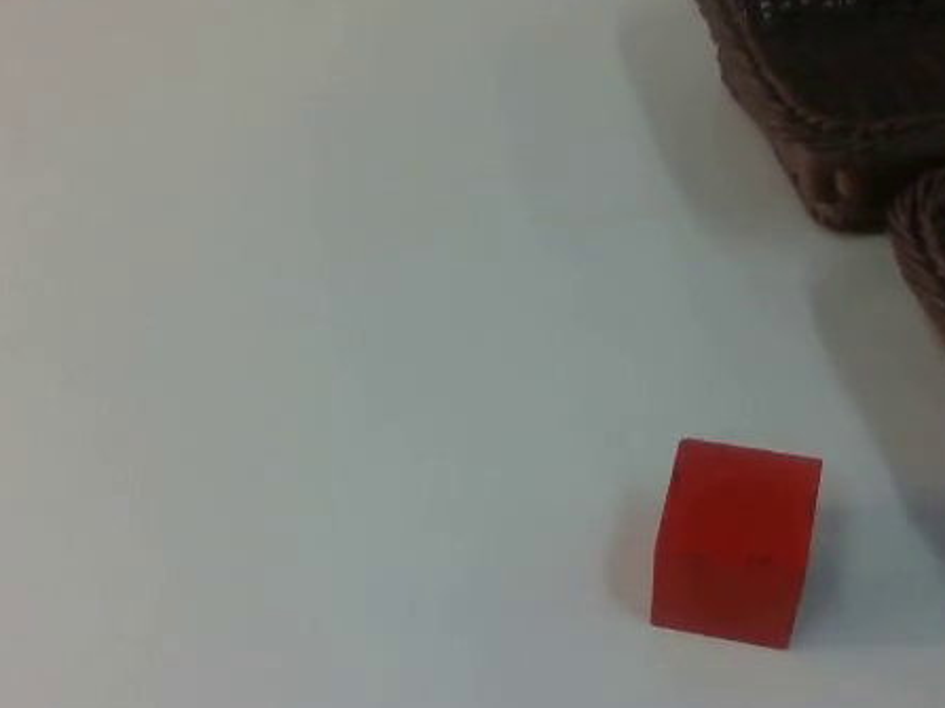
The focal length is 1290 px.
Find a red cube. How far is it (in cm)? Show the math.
Pixel: (736, 544)
Opposite edges: (718, 636), (749, 449)
Apparent size = √((749 − 718)² + (636 − 449)²) = 190 px
Physical size ≈ 6.6 cm
Depth = focal length × physical size / apparent size = 1290 × 6.6 / 190 = 44.8 cm
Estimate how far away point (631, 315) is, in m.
0.553
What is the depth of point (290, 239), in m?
0.589
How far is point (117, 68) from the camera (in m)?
0.674
